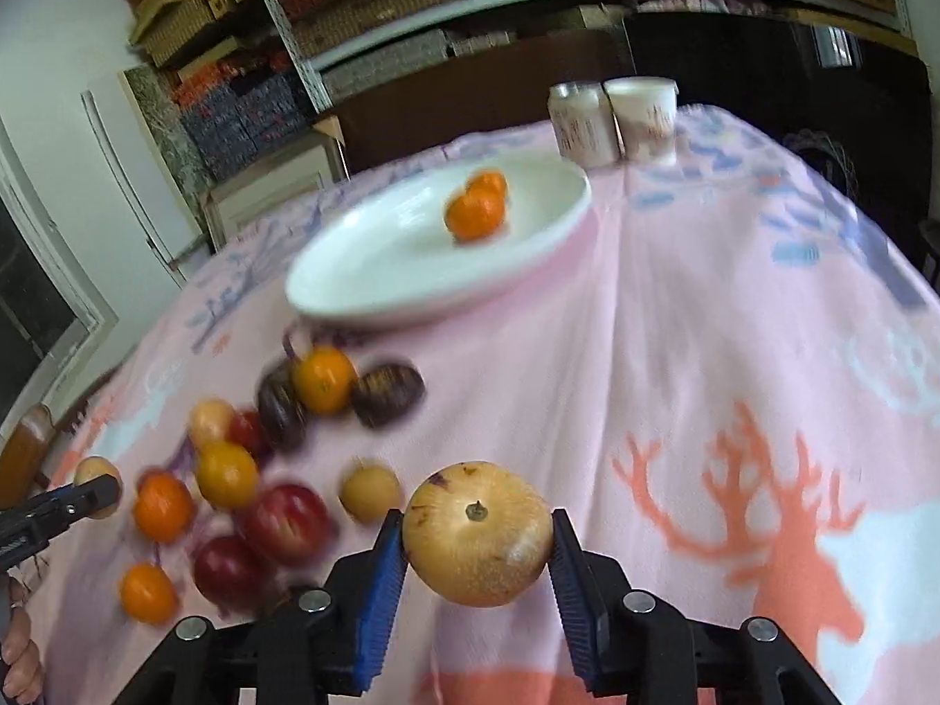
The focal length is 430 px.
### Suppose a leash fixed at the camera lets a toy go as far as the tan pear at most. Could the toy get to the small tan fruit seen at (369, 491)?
no

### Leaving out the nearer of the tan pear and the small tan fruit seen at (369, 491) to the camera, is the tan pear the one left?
no

